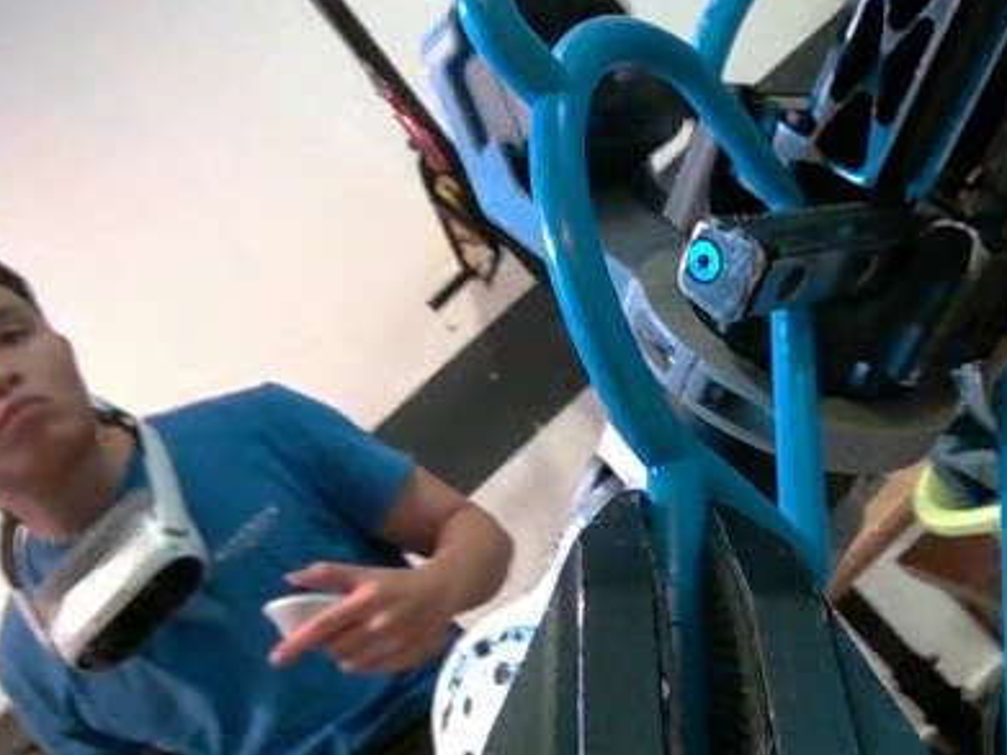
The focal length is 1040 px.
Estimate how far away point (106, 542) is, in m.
0.961
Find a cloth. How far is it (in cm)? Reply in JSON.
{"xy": [289, 488], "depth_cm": 104.6}
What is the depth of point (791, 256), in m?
0.115
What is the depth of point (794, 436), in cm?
11.5
